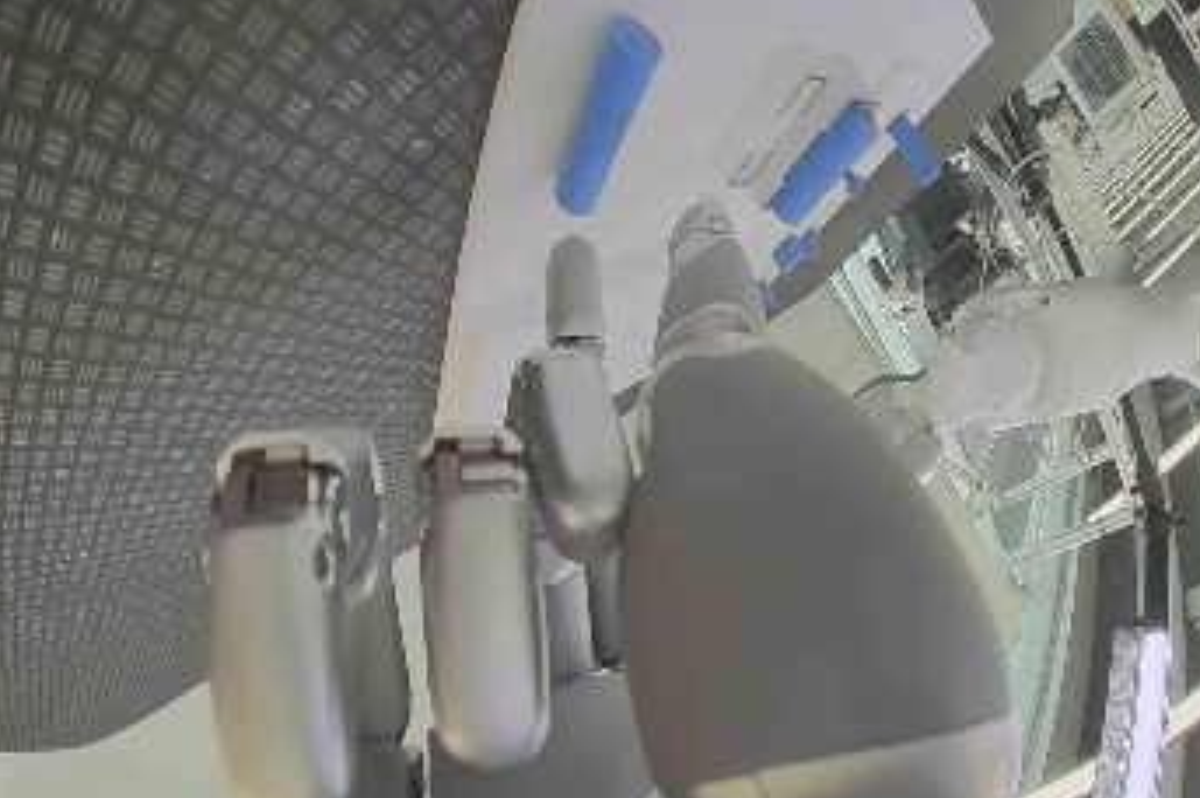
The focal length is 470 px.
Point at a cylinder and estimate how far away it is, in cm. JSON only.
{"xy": [610, 113], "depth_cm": 11.3}
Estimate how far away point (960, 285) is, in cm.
166.8
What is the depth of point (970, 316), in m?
0.415
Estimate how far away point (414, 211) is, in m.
0.121
